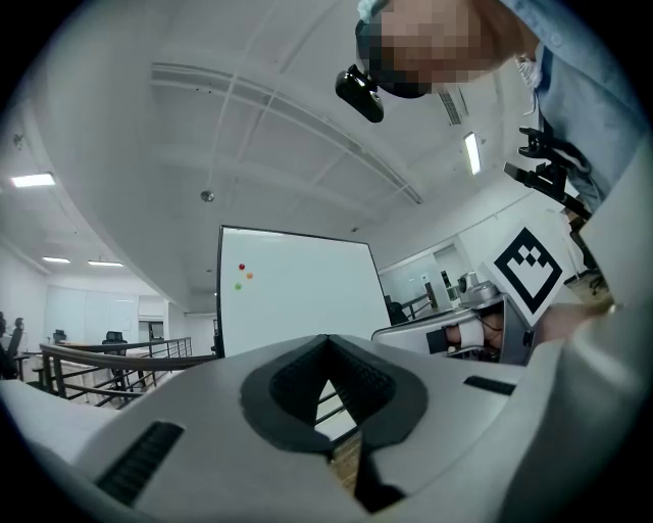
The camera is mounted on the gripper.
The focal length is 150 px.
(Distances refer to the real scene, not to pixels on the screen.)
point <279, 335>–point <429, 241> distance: 4.17m.
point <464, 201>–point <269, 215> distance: 4.75m.
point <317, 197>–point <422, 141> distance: 2.32m.
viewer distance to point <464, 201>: 2.97m.
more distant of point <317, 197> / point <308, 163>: Point <317, 197>.
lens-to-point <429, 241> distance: 3.59m.
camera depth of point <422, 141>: 2.09m.
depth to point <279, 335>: 0.70m.
